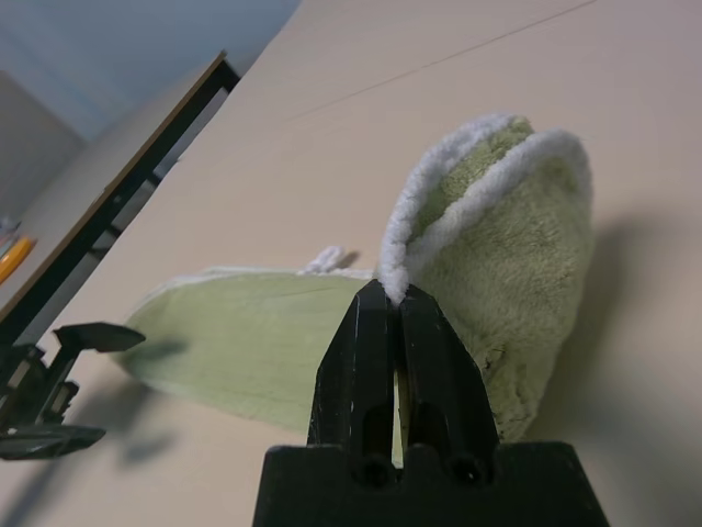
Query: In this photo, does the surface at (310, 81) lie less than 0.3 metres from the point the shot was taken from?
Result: No
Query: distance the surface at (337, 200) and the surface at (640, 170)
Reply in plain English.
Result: The distance is about 0.226 metres.
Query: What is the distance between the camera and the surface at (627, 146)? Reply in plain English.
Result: Its depth is about 0.237 metres.
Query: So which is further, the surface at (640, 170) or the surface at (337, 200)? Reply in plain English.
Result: It would be the surface at (337, 200).
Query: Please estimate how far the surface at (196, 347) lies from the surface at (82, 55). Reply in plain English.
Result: Best guess: 2.362 metres.
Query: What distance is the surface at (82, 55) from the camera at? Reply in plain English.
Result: The surface at (82, 55) sits about 2.093 metres away.
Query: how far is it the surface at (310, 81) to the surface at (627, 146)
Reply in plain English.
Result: Approximately 0.523 metres.
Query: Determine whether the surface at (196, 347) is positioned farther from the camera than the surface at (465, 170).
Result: Yes
